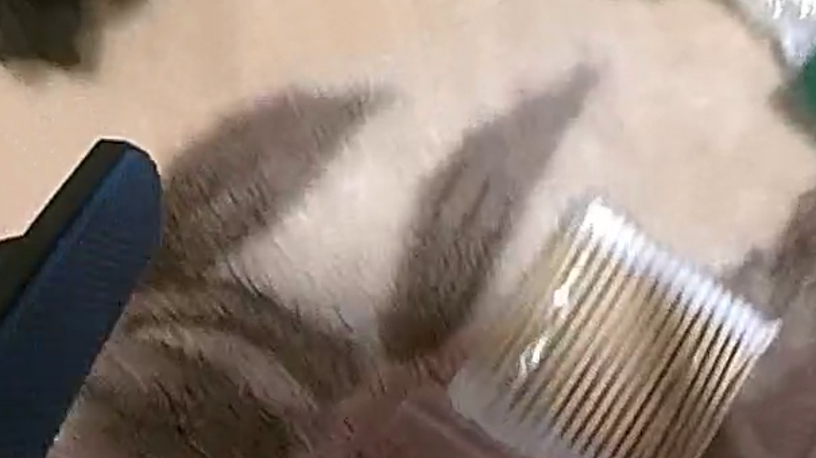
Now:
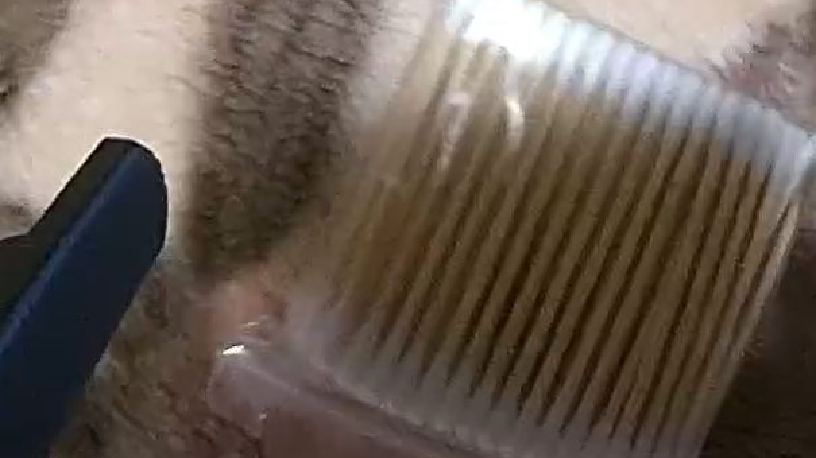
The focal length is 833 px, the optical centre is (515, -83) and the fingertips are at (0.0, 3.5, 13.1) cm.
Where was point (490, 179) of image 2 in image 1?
[584, 317]
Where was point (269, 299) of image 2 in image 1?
[435, 372]
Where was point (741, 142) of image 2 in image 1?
[727, 318]
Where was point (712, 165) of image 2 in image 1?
[709, 329]
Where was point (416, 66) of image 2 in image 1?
[545, 244]
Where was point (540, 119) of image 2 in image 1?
[617, 287]
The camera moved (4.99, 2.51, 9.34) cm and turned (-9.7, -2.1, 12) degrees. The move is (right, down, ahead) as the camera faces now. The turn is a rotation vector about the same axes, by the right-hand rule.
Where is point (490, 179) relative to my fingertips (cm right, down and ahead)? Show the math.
Match in image 1: (584, 317)
Lens distortion: too large to triangulate
Depth ~ 12.5 cm
Right of the camera ~ -0.4 cm
Down from the camera ~ 4.1 cm
From the fingertips = (right, down, depth) - fingertips = (-0.4, 4.1, 12.5) - (0.0, 3.5, 13.1) = (-0.4, 0.6, -0.6) cm
Between the fingers? yes
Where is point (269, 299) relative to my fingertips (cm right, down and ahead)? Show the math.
Match in image 1: (435, 372)
Lens distortion: too large to triangulate
Depth ~ 12.8 cm
Right of the camera ~ -4.2 cm
Down from the camera ~ 6.6 cm
From the fingertips = (right, down, depth) - fingertips = (-4.2, 6.6, 12.8) - (0.0, 3.5, 13.1) = (-4.2, 3.1, -0.3) cm
Between the fingers? no
